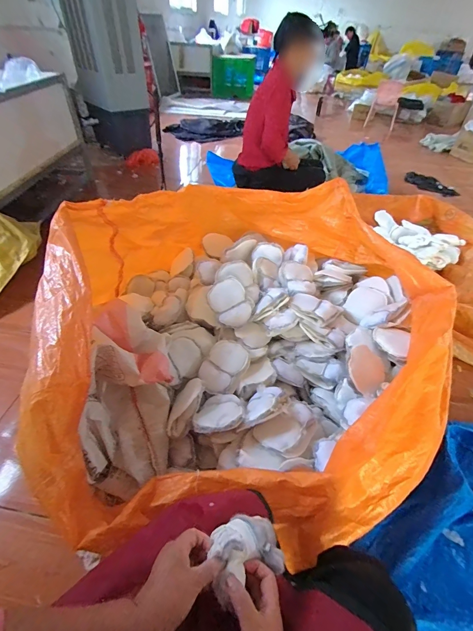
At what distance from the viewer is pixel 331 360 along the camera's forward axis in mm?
1008

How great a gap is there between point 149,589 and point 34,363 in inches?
18.59

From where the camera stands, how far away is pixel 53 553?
0.773 m

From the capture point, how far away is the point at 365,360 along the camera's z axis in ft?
2.926

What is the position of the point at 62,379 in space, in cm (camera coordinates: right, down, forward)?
(-35.7, 13.2, 62.3)

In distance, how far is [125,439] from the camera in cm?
79.6

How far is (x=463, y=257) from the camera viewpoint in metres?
1.701

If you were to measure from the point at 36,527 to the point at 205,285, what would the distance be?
851 millimetres

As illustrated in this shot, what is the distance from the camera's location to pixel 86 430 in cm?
72.4

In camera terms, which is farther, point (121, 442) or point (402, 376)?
point (121, 442)

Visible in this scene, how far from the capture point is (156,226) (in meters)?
1.176

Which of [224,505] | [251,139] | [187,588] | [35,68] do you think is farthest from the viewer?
[35,68]

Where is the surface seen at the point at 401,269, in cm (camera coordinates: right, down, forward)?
(54.8, -15.4, 100.8)

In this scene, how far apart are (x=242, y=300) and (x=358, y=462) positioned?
0.572 metres

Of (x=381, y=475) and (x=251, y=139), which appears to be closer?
(x=381, y=475)

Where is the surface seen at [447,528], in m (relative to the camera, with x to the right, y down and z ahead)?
(0.571, 0.576, 0.819)

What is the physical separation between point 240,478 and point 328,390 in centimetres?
44.5

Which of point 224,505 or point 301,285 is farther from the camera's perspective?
point 301,285

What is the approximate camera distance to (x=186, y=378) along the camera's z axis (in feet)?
3.080

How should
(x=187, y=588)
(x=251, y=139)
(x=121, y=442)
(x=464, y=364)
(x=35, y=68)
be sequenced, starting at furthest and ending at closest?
(x=35, y=68), (x=251, y=139), (x=464, y=364), (x=121, y=442), (x=187, y=588)

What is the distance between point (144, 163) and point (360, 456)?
2717mm

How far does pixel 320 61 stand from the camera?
1676 mm

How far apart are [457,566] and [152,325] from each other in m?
1.101
